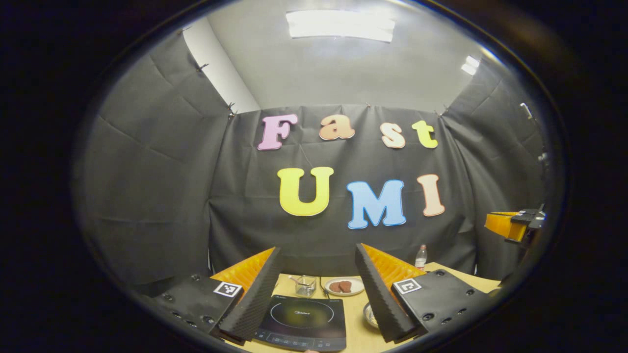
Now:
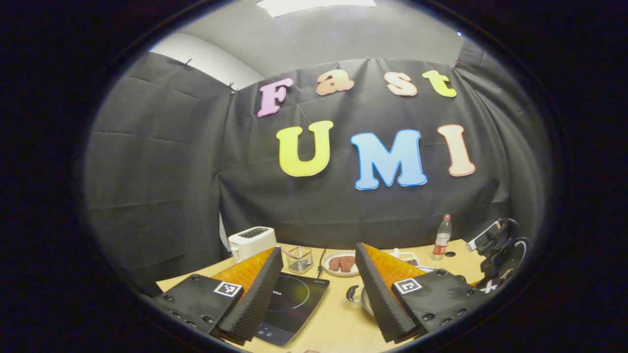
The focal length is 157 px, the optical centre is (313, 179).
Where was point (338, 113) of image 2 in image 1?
[338, 160]
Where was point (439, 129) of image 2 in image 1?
[419, 179]
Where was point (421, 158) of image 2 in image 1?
[402, 204]
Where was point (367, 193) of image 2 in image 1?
[357, 231]
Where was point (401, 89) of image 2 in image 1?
[392, 141]
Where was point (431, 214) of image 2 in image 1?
[409, 246]
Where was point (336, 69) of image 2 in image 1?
[340, 114]
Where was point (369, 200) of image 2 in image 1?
[358, 237]
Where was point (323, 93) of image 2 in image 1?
[326, 138]
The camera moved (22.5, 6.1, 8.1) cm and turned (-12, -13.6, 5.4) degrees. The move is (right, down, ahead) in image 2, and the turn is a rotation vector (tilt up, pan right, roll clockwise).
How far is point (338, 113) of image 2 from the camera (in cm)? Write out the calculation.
Same point in image 1: (338, 160)
Lens distortion: too large to triangulate
Estimated depth ≈ 82.7 cm
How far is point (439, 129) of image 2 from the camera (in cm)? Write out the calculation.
Same point in image 1: (419, 179)
Lens distortion: too large to triangulate
Estimated depth ≈ 62.1 cm
